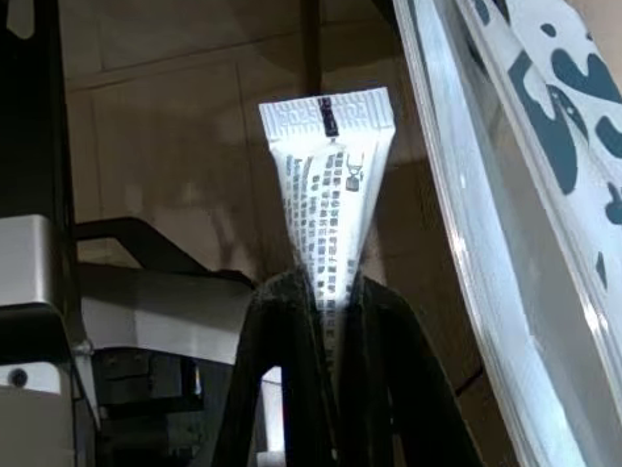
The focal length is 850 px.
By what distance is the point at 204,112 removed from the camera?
116.2 centimetres

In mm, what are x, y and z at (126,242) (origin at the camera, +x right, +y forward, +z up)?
(-187, 854, -9)

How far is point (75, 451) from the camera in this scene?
46.0 centimetres

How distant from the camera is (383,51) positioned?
1.173 m

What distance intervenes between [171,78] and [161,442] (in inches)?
22.09

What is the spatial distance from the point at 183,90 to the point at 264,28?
13.9 cm

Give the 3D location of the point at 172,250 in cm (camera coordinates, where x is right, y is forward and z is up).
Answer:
(-13.9, 84.7, -1.7)

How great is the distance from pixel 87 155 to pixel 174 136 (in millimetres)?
128

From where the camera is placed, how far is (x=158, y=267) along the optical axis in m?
0.840

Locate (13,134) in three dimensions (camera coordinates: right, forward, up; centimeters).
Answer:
(-17.6, 49.8, 5.8)

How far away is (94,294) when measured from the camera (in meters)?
0.821

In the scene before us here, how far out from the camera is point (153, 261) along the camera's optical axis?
0.844m

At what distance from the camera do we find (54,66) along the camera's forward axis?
0.517 metres

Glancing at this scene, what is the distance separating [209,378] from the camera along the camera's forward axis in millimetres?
798

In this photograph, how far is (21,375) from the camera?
1.510ft
